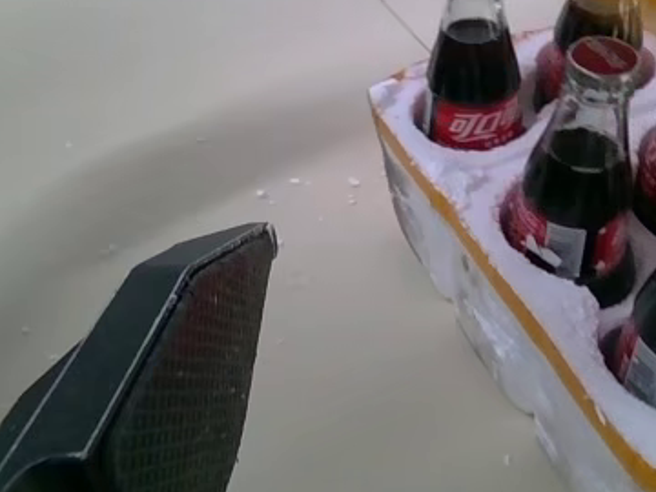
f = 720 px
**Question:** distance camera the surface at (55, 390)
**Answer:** around 0.065m

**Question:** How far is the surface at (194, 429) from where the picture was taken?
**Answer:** around 0.077m

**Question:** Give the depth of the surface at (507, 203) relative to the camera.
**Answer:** around 0.331m

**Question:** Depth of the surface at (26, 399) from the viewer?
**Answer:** around 0.067m

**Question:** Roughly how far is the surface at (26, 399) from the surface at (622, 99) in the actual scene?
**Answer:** around 0.242m

